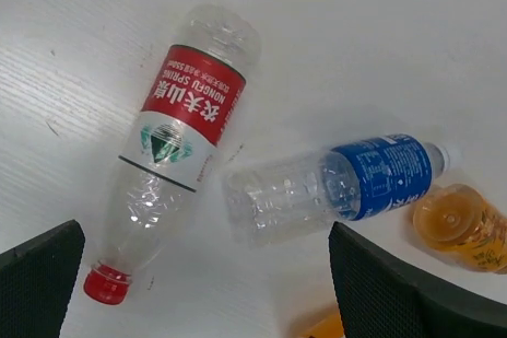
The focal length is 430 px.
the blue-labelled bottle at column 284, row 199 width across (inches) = 2.4
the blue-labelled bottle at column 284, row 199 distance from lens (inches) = 14.9
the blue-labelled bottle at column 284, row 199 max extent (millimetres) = 208
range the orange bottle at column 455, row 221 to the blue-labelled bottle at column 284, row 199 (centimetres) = 14.6
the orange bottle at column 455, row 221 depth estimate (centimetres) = 36.4
